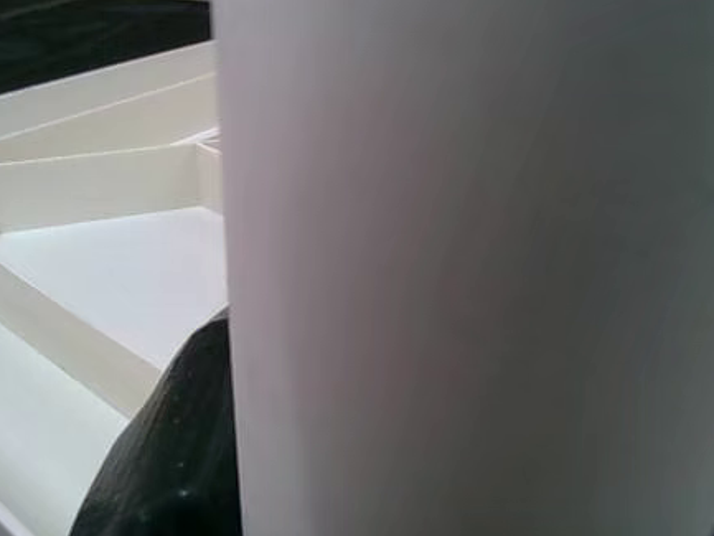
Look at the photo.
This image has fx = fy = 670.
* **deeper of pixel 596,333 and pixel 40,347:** pixel 40,347
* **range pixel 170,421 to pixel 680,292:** 4.6 cm
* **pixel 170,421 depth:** 6.4 cm
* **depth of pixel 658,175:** 4.5 cm
